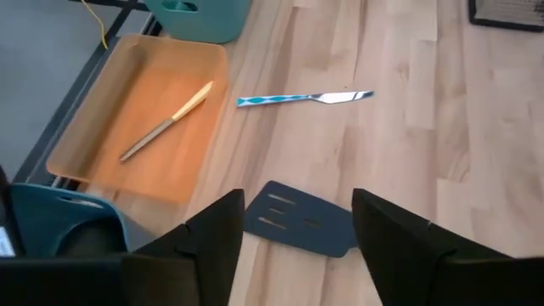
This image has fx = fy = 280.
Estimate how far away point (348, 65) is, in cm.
48.6
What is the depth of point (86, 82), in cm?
159.8
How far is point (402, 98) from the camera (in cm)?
45.3
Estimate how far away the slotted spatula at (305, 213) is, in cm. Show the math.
Physical span ≈ 7.3 cm
Opposite edges: (295, 247), (311, 195)
Span in pixels = sqrt((311 - 295)^2 + (247 - 195)^2) = 54 px
Distance from the camera = focal length * physical span / span in pixels = 280 * 7.3 / 54 = 37.9 cm
